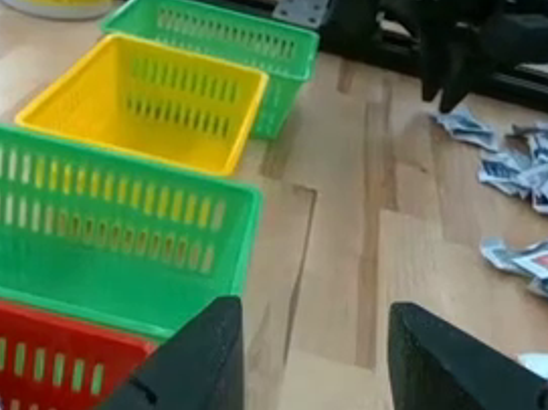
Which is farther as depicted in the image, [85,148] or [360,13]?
[360,13]

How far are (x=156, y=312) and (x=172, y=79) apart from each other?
19.9cm

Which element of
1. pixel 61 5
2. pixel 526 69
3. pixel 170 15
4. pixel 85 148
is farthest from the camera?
pixel 526 69

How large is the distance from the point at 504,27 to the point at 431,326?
0.406 meters

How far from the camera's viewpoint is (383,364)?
0.320 meters

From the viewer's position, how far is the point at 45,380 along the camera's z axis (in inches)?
9.04

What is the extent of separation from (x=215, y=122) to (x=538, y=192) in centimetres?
24.6

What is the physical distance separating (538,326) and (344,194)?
0.488 feet

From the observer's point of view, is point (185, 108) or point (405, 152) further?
point (405, 152)

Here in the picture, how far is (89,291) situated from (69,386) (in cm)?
9.0

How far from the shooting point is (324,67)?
2.113 feet

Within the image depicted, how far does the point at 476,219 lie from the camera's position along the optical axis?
46.0cm

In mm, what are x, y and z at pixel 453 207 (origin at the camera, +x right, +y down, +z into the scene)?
(128, 2, 468)

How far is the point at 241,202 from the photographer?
1.040 feet

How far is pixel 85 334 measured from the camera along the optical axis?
220mm

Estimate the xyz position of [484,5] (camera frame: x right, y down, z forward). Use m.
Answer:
(0.145, -0.138, 0.455)

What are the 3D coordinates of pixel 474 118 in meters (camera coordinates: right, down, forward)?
(0.186, -0.081, 0.613)

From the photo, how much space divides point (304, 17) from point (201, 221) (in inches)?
16.68

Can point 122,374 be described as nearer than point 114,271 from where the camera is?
Yes

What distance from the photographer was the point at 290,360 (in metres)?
0.310

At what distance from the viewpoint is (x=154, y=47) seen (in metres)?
0.446

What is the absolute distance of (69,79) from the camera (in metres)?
0.377

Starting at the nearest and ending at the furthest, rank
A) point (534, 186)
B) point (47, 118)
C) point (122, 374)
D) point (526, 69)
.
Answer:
point (122, 374) < point (47, 118) < point (534, 186) < point (526, 69)
